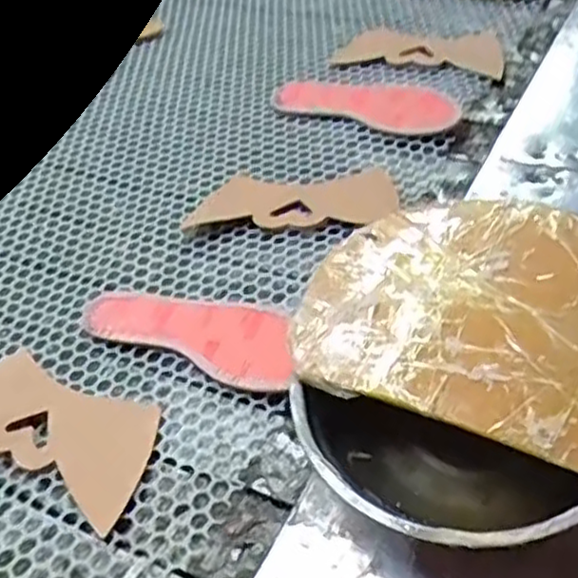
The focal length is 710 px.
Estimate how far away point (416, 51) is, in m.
0.863
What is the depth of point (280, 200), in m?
0.691
